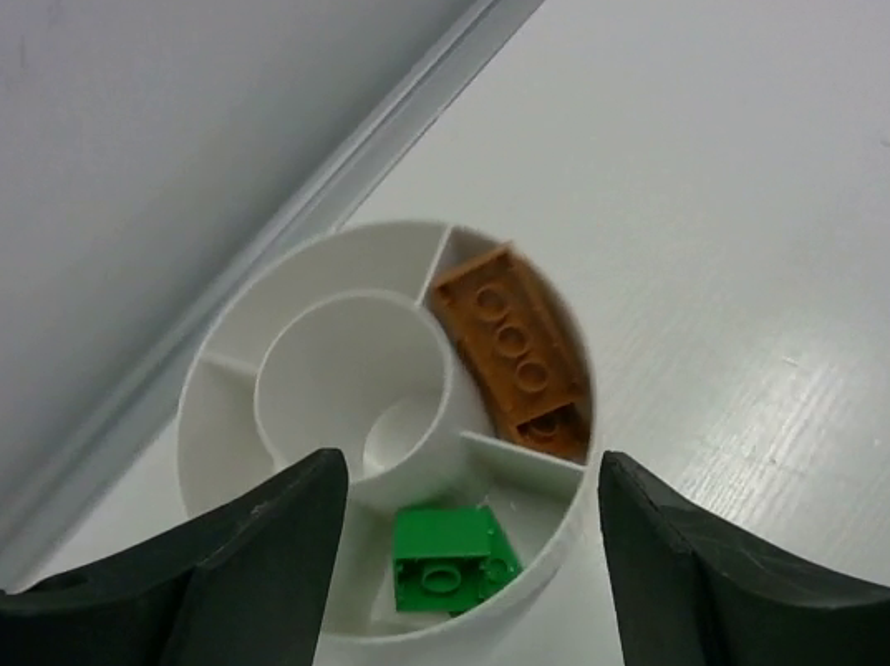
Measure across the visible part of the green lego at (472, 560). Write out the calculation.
Real size: about 3.9 cm
Edges: (395, 562), (516, 559)
Apparent size = sqrt((516 - 395)^2 + (562 - 559)^2) = 121 px
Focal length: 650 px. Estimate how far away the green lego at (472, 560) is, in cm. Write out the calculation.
Distance = focal length * real size / apparent size = 650 * 3.9 / 121 = 21.0 cm
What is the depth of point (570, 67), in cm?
36.9
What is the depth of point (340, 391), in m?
0.230
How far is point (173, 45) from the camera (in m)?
0.311
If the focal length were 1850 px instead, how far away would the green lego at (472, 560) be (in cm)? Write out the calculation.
Distance = focal length * real size / apparent size = 1850 * 3.9 / 121 = 59.6 cm
